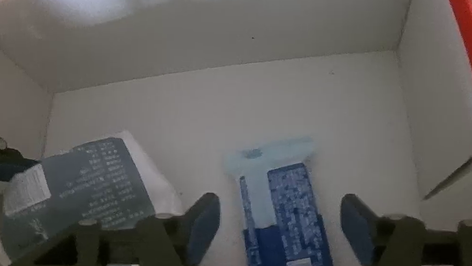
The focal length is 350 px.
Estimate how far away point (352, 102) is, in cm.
20.1
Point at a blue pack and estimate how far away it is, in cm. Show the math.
Position in the image: (285, 239)
Edges: (243, 230), (320, 215)
Apparent size = sqrt((320 - 243)^2 + (230 - 215)^2) = 78 px
Actual size ≈ 3.9 cm
Distance = focal length * actual size / apparent size = 350 * 3.9 / 78 = 17.5 cm
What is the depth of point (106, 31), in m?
0.178
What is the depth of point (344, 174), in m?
0.185
